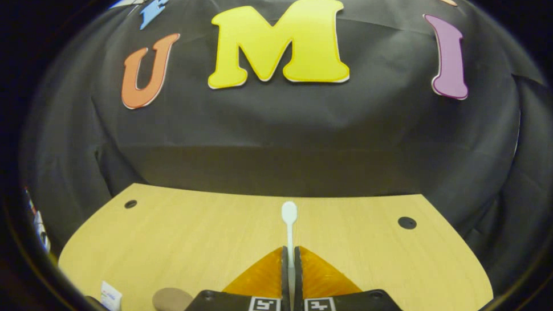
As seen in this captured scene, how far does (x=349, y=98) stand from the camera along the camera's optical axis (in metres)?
0.372

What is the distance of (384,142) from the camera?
1.292 feet

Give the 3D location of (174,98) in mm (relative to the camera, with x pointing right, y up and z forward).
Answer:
(-297, 193, 450)

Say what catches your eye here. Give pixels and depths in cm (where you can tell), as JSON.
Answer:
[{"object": "toothbrush", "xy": [289, 228]}, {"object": "coaster", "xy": [171, 302]}, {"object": "desktop", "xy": [383, 267], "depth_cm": 23.4}, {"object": "toothpaste", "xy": [110, 297]}]

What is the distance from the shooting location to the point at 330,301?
0.054 meters

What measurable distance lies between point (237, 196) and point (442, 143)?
2.044 ft

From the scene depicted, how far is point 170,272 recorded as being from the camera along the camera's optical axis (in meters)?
0.238

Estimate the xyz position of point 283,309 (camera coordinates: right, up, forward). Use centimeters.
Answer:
(0.1, -7.7, 5.4)

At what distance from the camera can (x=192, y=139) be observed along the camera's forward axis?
0.477m

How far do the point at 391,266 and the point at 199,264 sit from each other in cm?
37.1

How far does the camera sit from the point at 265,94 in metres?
0.411

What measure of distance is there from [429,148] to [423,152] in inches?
0.79

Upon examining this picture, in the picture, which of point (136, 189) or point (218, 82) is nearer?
point (218, 82)

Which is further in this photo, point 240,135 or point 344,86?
point 240,135

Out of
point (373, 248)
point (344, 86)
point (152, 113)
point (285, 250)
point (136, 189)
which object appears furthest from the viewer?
point (136, 189)

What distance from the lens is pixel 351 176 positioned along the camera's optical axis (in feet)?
1.490

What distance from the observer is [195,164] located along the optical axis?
0.508 metres

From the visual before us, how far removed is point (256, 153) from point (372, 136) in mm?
289
